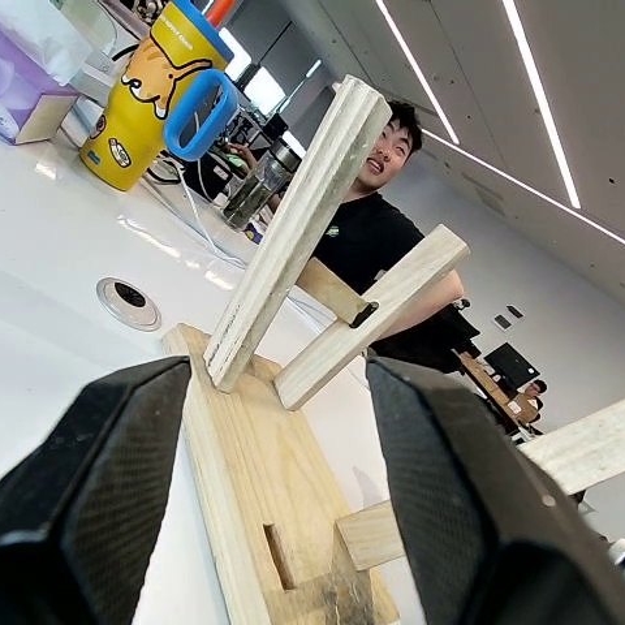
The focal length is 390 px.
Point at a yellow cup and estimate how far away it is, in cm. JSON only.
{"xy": [182, 48], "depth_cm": 40.8}
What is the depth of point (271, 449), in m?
0.27
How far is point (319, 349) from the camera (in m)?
0.31
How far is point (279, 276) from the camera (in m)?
0.24
